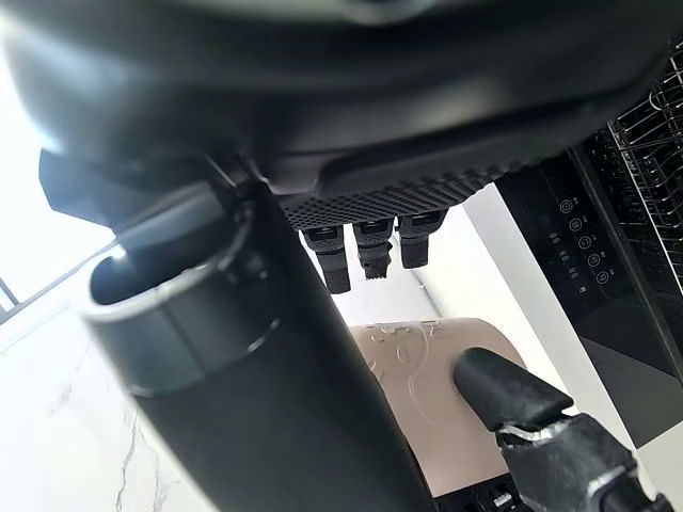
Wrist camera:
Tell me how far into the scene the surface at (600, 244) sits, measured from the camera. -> I'd estimate 380 mm.
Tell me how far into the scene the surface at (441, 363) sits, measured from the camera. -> I'd estimate 132 mm.
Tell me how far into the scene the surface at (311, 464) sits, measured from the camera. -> I'd estimate 70 mm.
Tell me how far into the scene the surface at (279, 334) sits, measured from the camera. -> I'd estimate 64 mm.
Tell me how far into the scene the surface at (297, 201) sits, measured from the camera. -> I'd estimate 79 mm.
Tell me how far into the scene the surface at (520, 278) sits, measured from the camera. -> I'd estimate 375 mm.
